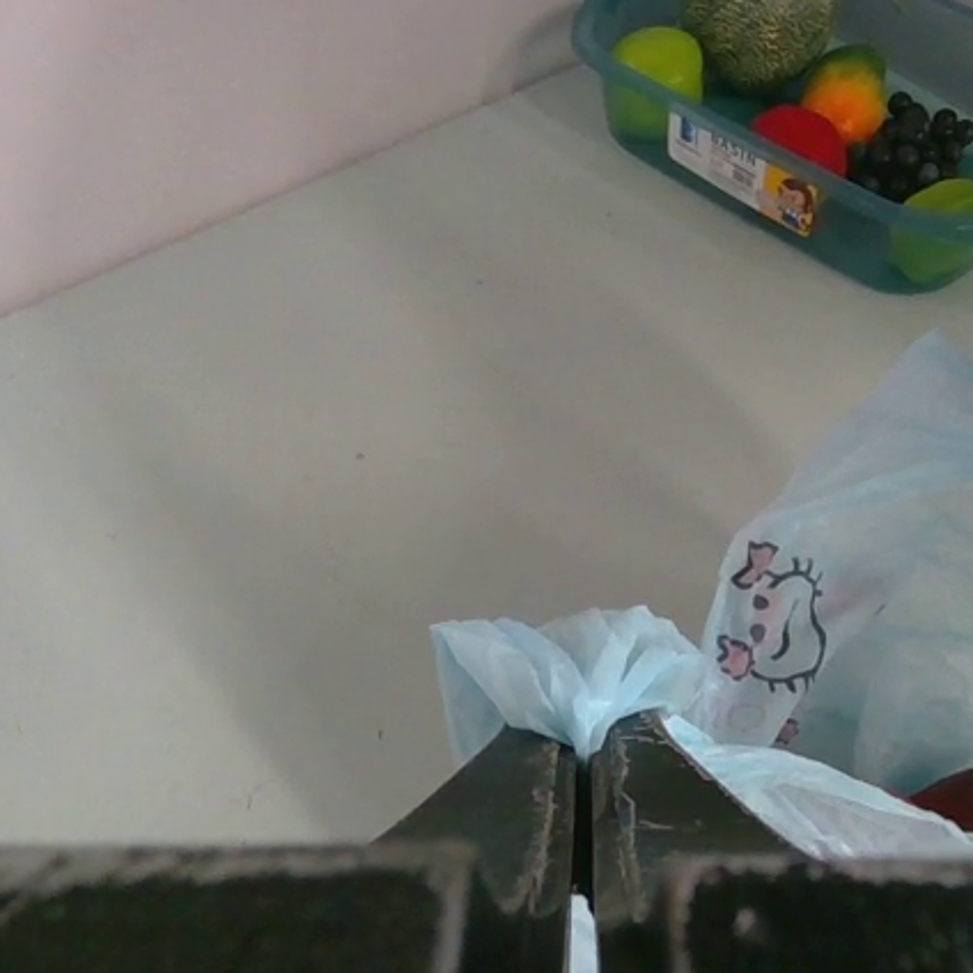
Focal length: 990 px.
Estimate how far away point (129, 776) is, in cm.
47.5
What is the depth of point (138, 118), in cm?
62.0
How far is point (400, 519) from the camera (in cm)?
56.4
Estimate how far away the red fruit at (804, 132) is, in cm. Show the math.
True size ≈ 6.1 cm
Opposite edges: (765, 112), (845, 153)
Apparent size = √((845 − 765)² + (153 − 112)²) = 90 px
Depth = focal length × true size ÷ apparent size = 990 × 6.1 ÷ 90 = 67.1 cm
